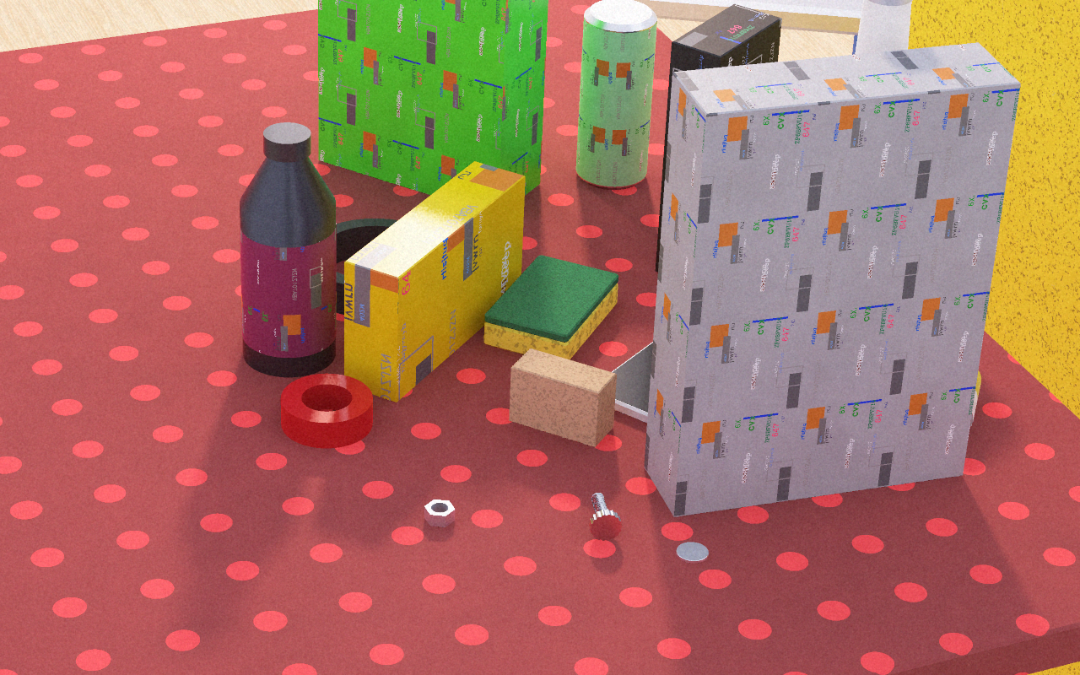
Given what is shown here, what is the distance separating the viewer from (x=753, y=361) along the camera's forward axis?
1.550m

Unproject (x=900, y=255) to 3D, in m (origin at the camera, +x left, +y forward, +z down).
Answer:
(-0.211, 1.542, -0.048)

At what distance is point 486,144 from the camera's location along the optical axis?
1886mm

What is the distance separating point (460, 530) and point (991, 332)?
896 millimetres

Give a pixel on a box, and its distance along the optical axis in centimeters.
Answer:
(562, 397), 164.9 centimeters

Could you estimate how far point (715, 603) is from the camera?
1.521 m

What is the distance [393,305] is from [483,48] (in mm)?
273

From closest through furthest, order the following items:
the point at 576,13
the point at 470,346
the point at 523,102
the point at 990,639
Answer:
the point at 990,639 < the point at 470,346 < the point at 523,102 < the point at 576,13

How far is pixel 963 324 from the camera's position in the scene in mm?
1582

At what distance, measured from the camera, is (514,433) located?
1666mm

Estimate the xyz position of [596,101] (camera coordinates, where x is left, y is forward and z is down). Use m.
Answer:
(-0.041, 1.916, -0.172)

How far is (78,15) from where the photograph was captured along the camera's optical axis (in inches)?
157.16

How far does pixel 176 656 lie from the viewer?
146.0 centimetres

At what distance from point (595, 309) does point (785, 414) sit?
9.06 inches

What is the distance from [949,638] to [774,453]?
163 millimetres

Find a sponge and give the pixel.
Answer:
(551, 308)

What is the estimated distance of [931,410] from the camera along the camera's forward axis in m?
1.610

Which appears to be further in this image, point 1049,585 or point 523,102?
point 523,102

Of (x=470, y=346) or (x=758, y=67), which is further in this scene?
(x=470, y=346)
